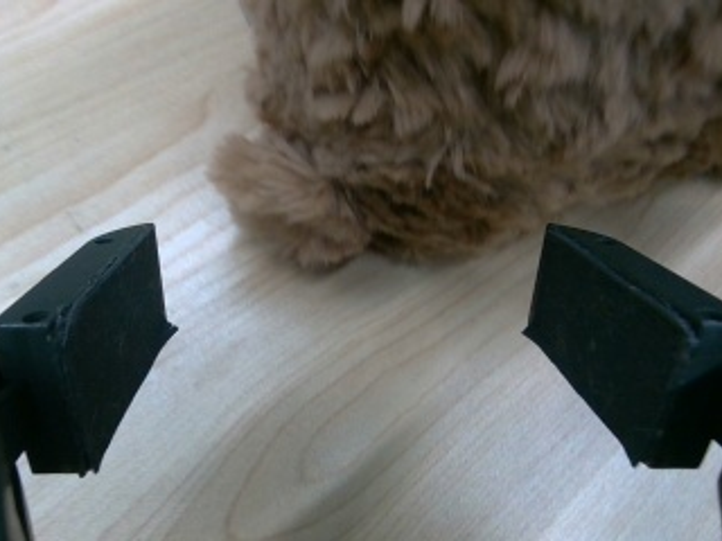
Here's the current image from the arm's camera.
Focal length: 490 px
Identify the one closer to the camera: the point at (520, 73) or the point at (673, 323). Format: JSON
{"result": "point at (673, 323)"}
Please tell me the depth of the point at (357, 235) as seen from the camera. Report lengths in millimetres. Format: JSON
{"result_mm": 128}
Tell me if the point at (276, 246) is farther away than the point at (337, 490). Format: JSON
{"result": true}
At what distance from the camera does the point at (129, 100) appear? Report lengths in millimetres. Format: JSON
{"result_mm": 174}
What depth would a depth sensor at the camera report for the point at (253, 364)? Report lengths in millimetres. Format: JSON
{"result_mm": 132}
